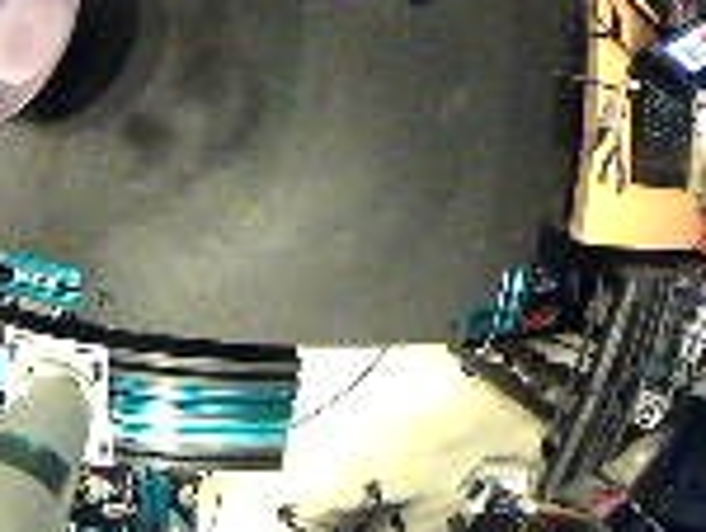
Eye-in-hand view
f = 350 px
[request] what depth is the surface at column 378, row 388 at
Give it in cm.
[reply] 125.3 cm
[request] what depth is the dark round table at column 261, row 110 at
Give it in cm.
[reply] 28.3 cm
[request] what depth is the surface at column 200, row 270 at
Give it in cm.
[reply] 30.4 cm
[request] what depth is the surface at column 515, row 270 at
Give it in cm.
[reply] 45.3 cm
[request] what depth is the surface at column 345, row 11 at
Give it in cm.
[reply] 28.2 cm
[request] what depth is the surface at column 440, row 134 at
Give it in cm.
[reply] 35.5 cm
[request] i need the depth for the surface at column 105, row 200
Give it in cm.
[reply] 25.7 cm
